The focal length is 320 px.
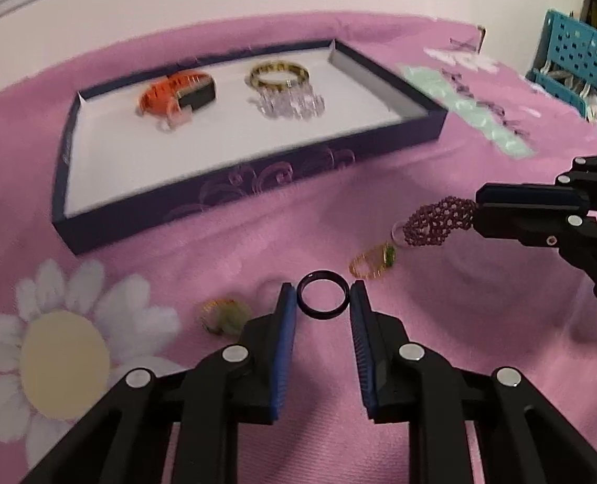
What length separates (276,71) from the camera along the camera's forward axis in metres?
0.318

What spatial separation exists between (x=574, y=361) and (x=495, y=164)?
0.594 ft

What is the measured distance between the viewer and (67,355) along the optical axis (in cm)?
12.8

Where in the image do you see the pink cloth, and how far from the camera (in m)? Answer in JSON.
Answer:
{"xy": [502, 165], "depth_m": 0.239}

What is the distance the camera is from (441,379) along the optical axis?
6.8 centimetres

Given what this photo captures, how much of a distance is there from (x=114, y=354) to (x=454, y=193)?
23.8 centimetres

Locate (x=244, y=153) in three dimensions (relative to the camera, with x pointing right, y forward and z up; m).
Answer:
(-0.040, 0.228, 0.064)

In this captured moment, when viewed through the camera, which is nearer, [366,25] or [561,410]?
[561,410]

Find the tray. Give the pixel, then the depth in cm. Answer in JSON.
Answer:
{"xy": [235, 181], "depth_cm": 18.5}

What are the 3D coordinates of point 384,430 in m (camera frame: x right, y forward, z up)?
(0.035, 0.120, -0.083)

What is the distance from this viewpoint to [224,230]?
0.185m

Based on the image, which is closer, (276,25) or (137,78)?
(137,78)

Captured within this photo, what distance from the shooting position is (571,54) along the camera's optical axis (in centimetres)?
56.1

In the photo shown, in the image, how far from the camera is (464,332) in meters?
0.149

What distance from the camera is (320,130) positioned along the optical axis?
0.250 metres

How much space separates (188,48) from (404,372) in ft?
1.319

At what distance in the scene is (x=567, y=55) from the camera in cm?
57.4

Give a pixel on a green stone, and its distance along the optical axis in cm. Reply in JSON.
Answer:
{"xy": [374, 262], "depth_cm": 17.6}

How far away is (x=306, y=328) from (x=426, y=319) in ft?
0.201

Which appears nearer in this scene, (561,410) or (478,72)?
(561,410)
